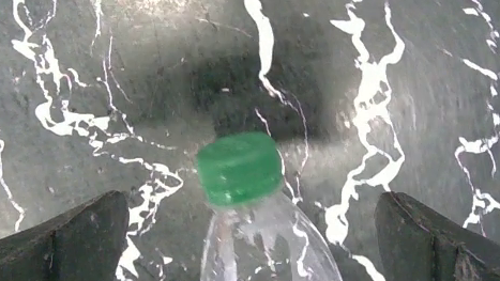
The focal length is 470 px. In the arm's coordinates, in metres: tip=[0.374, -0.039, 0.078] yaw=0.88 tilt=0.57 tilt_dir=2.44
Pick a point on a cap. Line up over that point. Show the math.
Cap: at (239, 161)
Where the gripper would land: (251, 178)
Error right in the picture ≈ -0.004 m
Error up in the picture ≈ 0.006 m
Picture right, in the arm's axes = (cos(yaw), sin(yaw)) = (cos(0.88), sin(0.88)) = (0.637, 0.771)
Picture up, in the arm's axes = (-sin(yaw), cos(yaw)) = (-0.771, 0.637)
Move = error right × picture right + error up × picture up = -0.004 × (0.637, 0.771) + 0.006 × (-0.771, 0.637) = (-0.007, 0.001) m
Target = tip + move = (0.374, -0.039) + (-0.007, 0.001) = (0.367, -0.038) m
Length of the move = √((-0.007)² + 0.001²) = 0.007 m
Lined up before the move (within 0.02 m)? 0.007 < 0.02, so yes
